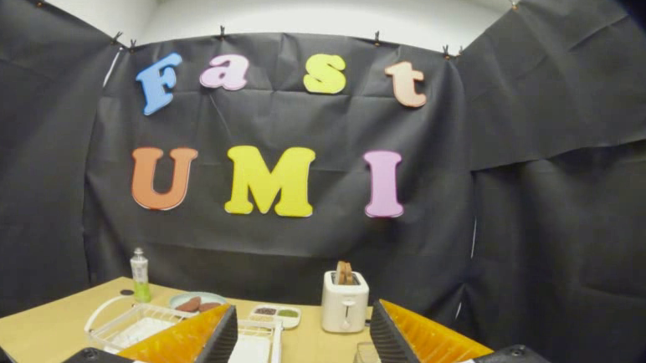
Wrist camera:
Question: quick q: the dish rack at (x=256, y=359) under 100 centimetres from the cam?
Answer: yes

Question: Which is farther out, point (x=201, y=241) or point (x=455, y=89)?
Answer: point (x=455, y=89)

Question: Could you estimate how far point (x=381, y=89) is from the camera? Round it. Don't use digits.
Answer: one hundred seventeen centimetres

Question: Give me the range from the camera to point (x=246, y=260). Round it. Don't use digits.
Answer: ninety-eight centimetres

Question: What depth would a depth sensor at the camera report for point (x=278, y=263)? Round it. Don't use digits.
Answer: ninety-nine centimetres

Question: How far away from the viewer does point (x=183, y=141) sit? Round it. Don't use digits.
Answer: one hundred two centimetres

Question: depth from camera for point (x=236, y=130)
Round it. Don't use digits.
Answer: one hundred six centimetres

